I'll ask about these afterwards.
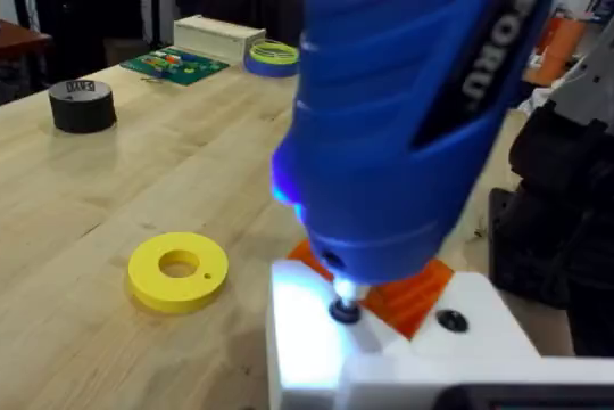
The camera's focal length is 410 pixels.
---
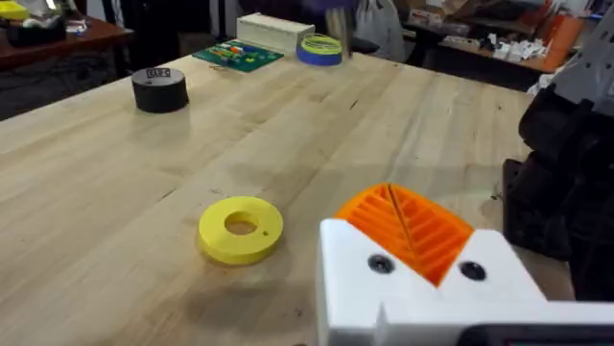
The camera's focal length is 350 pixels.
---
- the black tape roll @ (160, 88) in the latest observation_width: 8.2 centimeters.
